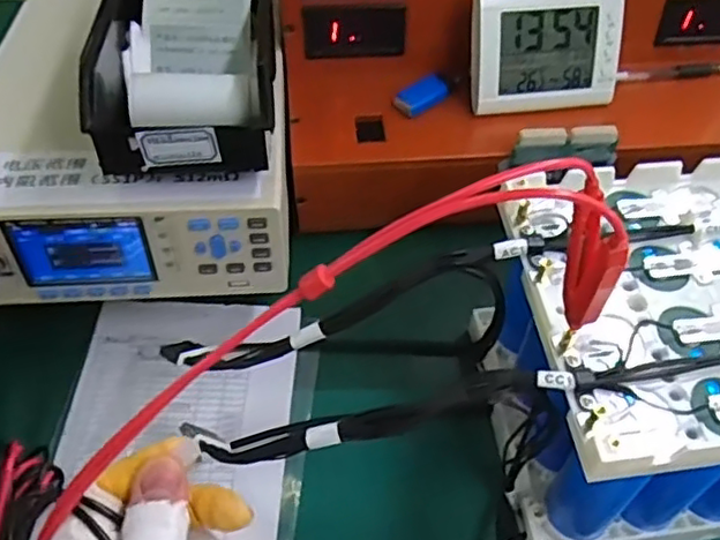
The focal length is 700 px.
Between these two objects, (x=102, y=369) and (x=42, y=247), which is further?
(x=102, y=369)

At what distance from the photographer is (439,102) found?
547 millimetres

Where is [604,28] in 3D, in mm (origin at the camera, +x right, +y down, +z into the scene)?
(182, -180, 514)

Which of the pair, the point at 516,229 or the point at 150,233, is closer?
the point at 516,229

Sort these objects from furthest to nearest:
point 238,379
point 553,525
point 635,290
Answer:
point 238,379, point 553,525, point 635,290

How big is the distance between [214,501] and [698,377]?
0.23m

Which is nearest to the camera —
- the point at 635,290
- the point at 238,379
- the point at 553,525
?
the point at 635,290

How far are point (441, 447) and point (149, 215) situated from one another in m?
0.23

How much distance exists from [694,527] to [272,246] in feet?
1.03

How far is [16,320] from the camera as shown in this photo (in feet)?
1.76

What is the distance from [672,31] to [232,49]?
35.8 cm

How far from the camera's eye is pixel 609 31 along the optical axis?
514 mm

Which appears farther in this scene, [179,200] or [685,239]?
[179,200]

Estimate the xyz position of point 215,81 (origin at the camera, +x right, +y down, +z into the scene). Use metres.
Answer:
(-0.089, -0.117, 0.440)

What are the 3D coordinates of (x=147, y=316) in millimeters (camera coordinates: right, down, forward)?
(-158, 35, 534)

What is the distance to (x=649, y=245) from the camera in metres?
0.39

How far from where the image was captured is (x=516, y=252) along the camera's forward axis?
0.38 meters

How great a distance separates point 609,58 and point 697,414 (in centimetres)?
30.4

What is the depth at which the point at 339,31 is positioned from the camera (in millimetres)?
549

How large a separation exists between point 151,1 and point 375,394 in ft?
1.02

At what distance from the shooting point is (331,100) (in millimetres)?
554

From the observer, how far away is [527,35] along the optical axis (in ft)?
1.68

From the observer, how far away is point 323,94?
55.6cm
